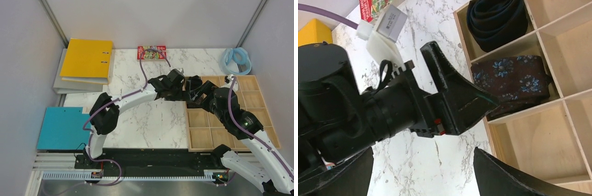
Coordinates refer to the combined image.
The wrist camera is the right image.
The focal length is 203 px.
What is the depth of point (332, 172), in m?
0.10
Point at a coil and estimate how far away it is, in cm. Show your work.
Pixel: (498, 17)
Edge pixels: (468, 26), (528, 26)
Size in the image = 528 − 468 = 60 px
Real size ≈ 9.6 cm
Distance = focal length × real size / size in the image = 203 × 9.6 / 60 = 32.5 cm
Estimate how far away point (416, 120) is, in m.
0.24
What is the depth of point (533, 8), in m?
0.34
